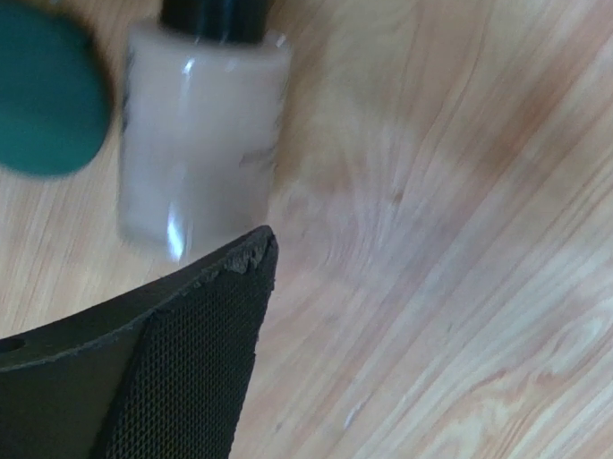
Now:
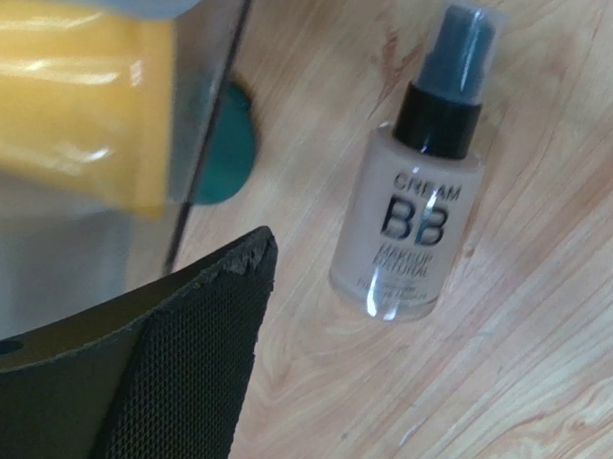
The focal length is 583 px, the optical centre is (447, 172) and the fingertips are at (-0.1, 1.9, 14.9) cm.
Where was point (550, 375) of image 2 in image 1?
[508, 326]
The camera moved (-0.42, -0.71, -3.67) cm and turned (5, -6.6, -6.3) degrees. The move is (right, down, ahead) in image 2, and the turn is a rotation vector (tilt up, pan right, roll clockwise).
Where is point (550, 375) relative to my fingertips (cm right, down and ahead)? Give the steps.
Same point in image 1: (508, 326)
Lens distortion: small
Corrected for the turn = (508, 326) rotated by (-5, 6.6, 6.3) degrees = (559, 395)
Disparity in y = 395 - 375 = 20 px
Pixels from centre = 395 - 172 = 223 px
Depth = (focal length · move down - pixels from centre · move ahead) / disparity = (583 · (-0.71) - 223 · (-3.67)) / 20 = (-413.93 - (-818.41)) / 20 = 404.48 / 20 = 20.2 cm
Right of the camera = (x - centre x) · depth / focal length = (550 - 447) · 20.2 / 583 = 3.6 cm
Down from the camera = (y - centre y) · depth / focal length = (375 - 172) · 20.2 / 583 = 7.0 cm
From the fingertips = (right, down, depth) - fingertips = (3.6, 7.0, 20.2) - (-0.1, 1.9, 14.9) = (3.7, 5.1, 5.3) cm
If I closed now, would that point be between the fingertips? no
